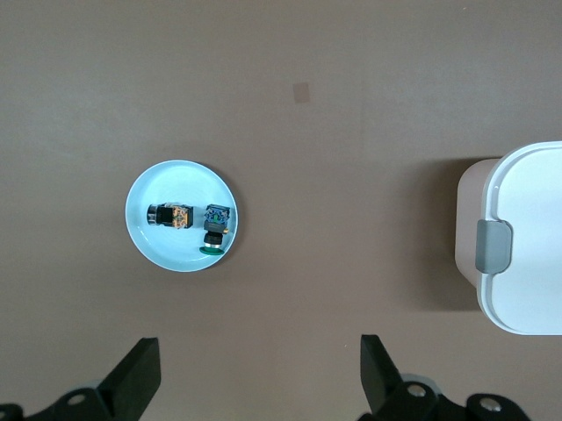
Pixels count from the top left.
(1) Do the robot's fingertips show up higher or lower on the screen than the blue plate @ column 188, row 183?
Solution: lower
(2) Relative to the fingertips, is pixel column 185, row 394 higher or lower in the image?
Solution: lower
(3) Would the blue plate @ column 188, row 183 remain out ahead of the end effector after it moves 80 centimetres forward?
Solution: nope
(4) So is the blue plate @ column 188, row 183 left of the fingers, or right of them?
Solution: left
